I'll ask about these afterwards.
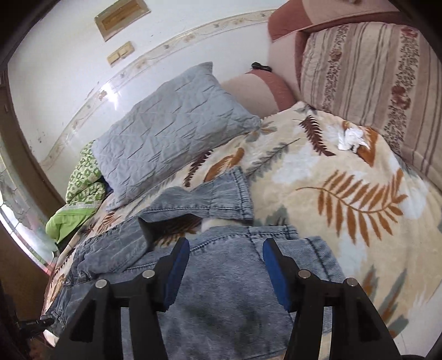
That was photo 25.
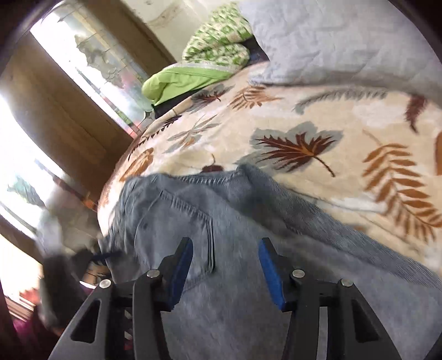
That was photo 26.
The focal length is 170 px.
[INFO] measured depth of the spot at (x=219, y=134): 0.33 metres.
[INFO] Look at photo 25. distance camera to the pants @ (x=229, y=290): 0.17 metres.
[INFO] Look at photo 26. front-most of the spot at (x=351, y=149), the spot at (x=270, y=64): The spot at (x=351, y=149).
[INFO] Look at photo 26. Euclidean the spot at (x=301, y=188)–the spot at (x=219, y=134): 0.21 metres.
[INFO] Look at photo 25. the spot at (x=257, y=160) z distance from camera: 0.40 metres.
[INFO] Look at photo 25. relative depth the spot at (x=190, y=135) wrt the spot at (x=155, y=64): -0.16 metres.
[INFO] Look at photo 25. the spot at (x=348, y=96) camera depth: 0.30 metres.
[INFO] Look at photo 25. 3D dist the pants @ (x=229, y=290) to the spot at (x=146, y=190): 0.48 metres.
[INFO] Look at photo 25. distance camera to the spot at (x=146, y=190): 0.55 metres.
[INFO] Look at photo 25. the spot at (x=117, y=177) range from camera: 0.54 metres.
